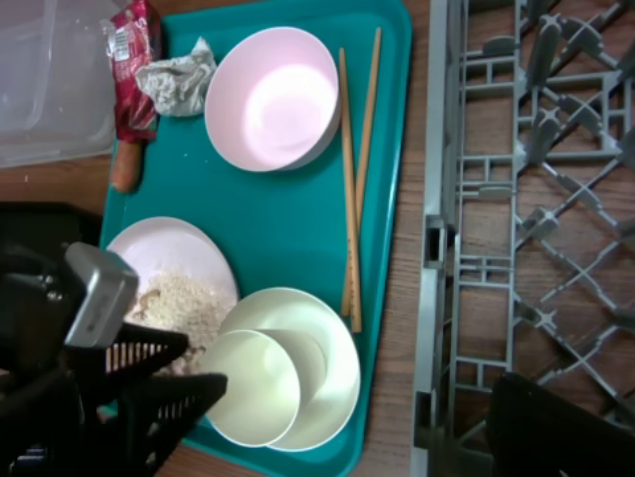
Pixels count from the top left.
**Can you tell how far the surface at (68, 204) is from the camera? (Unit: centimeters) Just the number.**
45.5

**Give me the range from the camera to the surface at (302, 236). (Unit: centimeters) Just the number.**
37.2

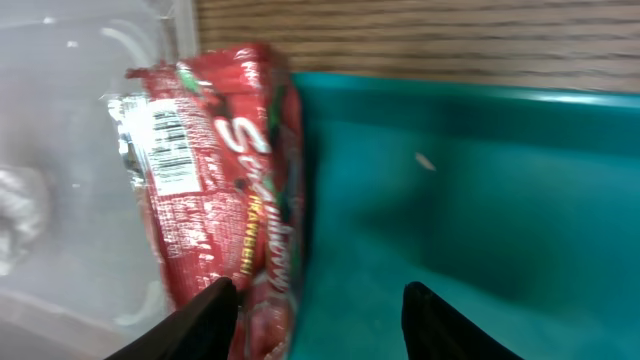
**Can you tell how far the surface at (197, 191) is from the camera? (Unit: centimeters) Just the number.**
10.8

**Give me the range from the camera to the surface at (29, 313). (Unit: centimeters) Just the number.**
22.0

